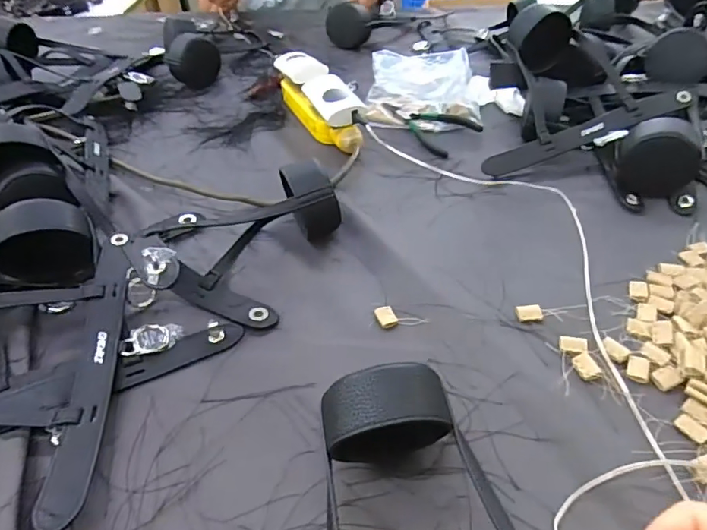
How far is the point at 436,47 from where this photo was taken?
0.84 metres

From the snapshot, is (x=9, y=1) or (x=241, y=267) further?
(x=9, y=1)

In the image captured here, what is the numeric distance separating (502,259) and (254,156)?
13.44 inches

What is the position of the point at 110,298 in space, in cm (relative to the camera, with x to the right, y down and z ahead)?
(-20.2, 2.8, 42.2)

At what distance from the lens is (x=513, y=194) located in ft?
1.72

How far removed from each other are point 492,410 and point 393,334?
0.10 metres

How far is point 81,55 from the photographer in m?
0.79

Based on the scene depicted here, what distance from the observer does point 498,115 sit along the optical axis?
67.0 cm

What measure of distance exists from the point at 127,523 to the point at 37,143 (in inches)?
15.54

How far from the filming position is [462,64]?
642 mm

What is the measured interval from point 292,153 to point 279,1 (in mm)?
625

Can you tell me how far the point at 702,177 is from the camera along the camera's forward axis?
54.2 cm

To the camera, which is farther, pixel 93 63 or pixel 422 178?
pixel 93 63

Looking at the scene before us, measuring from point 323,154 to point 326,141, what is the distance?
1.7cm

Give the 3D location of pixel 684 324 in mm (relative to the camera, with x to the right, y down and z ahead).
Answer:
(259, 47, 375)

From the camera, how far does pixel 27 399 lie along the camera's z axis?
1.205 ft

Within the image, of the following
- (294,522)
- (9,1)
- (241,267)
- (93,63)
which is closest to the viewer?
(294,522)

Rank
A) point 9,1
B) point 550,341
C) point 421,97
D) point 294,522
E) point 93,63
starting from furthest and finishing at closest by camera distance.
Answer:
1. point 9,1
2. point 93,63
3. point 421,97
4. point 550,341
5. point 294,522

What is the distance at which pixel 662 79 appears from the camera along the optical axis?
0.61m

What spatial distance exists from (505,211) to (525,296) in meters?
0.12

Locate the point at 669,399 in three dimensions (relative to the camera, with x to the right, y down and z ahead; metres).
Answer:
(0.223, 0.095, 0.340)

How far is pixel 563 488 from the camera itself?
0.992ft

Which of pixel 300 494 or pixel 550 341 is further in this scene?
pixel 550 341
